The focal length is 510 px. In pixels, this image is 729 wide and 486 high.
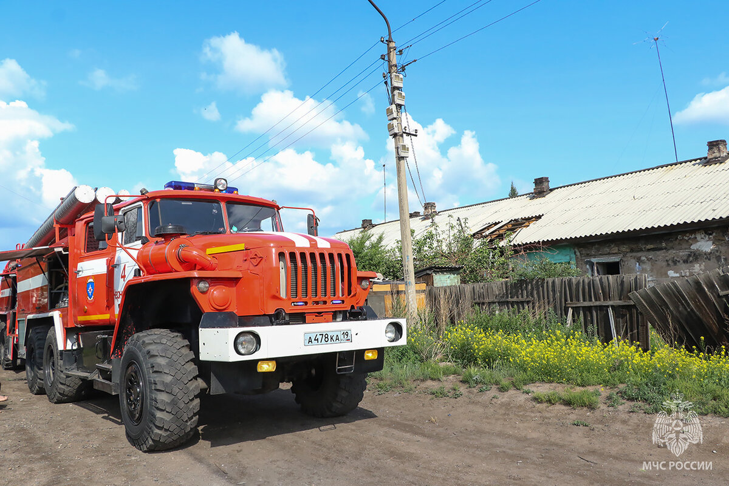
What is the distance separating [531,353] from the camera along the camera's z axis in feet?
25.2

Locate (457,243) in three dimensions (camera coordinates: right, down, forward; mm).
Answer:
(3043, 10, 16844)

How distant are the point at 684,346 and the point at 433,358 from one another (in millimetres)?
3849

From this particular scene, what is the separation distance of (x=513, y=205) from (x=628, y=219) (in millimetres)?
7585

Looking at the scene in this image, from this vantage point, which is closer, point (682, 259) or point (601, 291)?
point (601, 291)

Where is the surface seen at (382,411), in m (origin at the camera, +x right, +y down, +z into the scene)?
(0.23, 2.20, 6.70)

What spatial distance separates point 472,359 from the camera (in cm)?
852

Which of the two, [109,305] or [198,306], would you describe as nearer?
[198,306]

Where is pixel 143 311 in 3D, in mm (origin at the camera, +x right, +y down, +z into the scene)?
(-2456, 758, 5688)

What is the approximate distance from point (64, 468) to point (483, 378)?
5.25 m

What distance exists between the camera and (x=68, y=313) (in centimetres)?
734

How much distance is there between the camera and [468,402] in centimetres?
688

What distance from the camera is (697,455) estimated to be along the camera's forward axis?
4641 mm

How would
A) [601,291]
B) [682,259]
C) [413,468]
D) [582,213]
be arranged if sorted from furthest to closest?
[582,213] → [682,259] → [601,291] → [413,468]

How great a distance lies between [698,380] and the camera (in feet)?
20.0

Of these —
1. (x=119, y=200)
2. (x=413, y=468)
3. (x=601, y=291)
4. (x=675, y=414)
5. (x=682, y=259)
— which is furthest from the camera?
(x=682, y=259)

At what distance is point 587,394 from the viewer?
620cm

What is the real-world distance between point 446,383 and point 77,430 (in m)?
4.93

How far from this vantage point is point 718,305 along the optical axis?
722 cm

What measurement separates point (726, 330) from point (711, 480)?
393 cm

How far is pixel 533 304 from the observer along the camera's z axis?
10117 millimetres

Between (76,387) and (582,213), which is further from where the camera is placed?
(582,213)

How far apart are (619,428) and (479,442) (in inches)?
61.6
